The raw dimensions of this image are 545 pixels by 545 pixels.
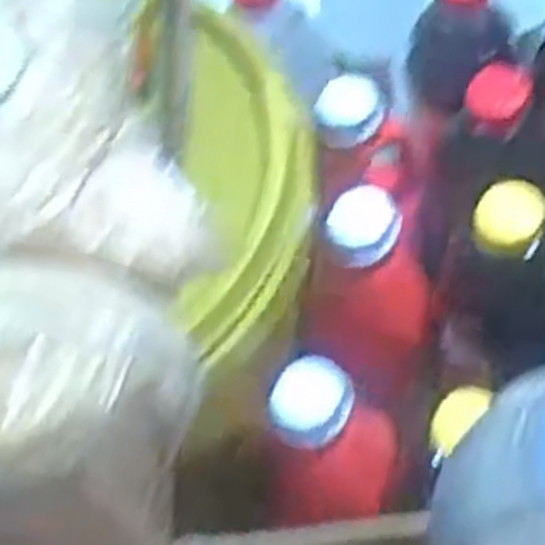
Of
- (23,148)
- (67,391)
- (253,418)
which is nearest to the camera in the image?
(67,391)

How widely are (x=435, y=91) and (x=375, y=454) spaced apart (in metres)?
0.221

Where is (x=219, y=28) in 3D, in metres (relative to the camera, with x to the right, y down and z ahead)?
(-0.029, -0.133, 0.581)

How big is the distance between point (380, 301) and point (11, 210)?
0.969 ft

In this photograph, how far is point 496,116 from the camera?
0.582 meters

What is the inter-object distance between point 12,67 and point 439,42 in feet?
0.991

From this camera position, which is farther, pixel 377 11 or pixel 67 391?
pixel 377 11

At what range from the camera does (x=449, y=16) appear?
2.139 feet

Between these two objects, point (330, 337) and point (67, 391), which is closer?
point (67, 391)

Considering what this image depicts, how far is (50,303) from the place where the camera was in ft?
1.283

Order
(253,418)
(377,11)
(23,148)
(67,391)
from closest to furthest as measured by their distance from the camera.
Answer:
(67,391), (23,148), (253,418), (377,11)

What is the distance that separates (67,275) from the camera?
1.323ft

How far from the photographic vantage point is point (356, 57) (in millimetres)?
726

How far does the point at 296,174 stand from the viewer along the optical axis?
23.24 inches

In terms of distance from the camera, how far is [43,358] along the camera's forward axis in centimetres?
37.1

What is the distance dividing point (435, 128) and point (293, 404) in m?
0.212

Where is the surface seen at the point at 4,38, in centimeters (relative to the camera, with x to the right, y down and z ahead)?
(-11.0, -9.6, 44.2)

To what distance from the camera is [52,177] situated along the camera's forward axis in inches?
16.33

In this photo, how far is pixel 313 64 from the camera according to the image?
0.724 meters

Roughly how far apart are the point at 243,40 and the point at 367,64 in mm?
162

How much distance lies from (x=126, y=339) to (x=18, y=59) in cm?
13.5

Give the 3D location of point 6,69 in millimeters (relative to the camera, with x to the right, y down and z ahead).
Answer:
(-110, -84, 445)
